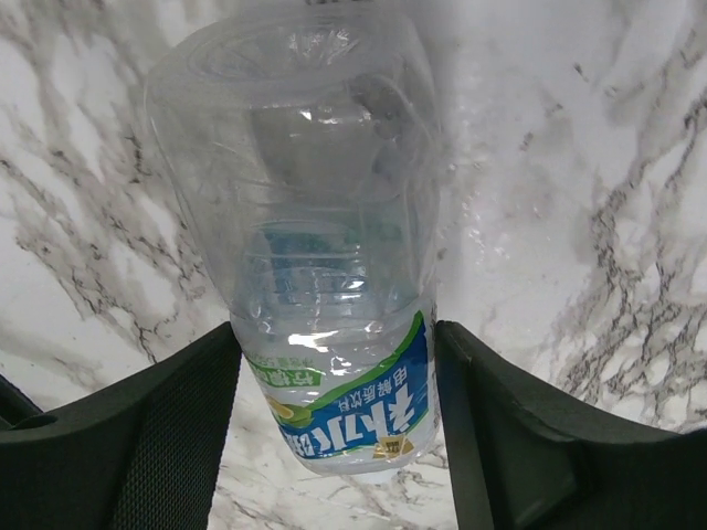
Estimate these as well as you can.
Q: How do the spot at pixel [330, 314] and the spot at pixel [598, 144] compare, which is closer to the camera?
A: The spot at pixel [330, 314] sits closer.
Q: How far back from the spot at pixel [520, 149] is the spot at pixel [472, 324] along the optical axis?
A: Roughly 2.2 in farther from the camera.
Q: Is the spot at pixel [391, 370] set back farther from the camera than the spot at pixel [293, 505]?
A: no
Q: Using depth, how far is the spot at pixel [598, 144] from the spot at pixel [330, 314]?
A: Just about 4.3 in.
